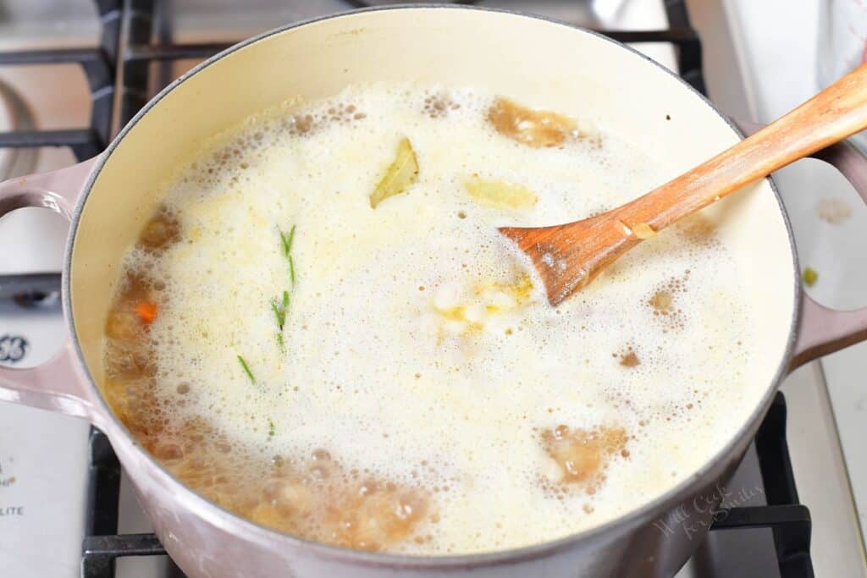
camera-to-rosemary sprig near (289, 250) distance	55.7 cm
